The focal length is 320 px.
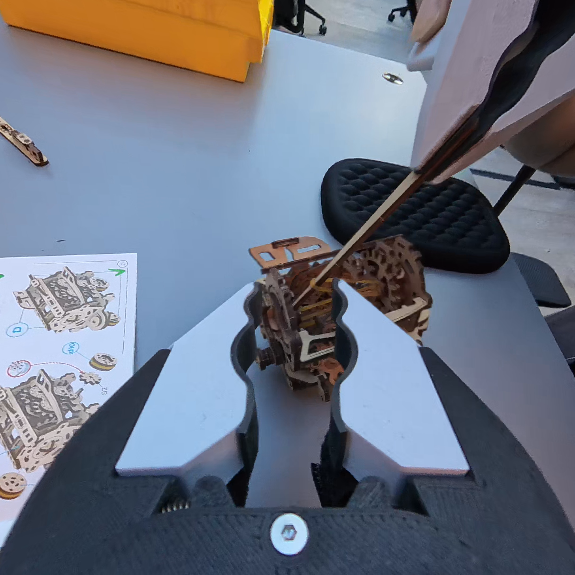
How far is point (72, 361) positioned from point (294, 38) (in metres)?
0.590

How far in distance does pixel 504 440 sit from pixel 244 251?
8.50 inches

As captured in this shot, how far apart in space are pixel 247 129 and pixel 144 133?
105 millimetres

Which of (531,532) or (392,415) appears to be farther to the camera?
(392,415)

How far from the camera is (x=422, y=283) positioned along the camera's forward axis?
0.535 ft

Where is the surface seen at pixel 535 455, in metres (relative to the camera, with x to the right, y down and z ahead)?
(0.162, 0.111, 0.193)

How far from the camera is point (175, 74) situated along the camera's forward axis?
403mm

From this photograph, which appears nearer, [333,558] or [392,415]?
[333,558]

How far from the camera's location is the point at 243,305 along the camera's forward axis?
11.5 cm

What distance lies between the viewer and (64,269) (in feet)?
0.709

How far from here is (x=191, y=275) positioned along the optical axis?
0.761 ft

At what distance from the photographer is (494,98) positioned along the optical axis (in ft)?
0.397

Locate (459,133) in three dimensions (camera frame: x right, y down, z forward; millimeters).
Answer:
(61, -54, 115)

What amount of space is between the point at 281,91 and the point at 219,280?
0.319m

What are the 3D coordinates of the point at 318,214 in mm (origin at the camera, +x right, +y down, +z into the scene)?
(29, -65, 300)

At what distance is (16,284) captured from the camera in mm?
203

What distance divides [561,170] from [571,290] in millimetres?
1524

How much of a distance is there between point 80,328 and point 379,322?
17.6cm

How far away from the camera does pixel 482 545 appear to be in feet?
0.155

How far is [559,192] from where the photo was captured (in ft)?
6.625
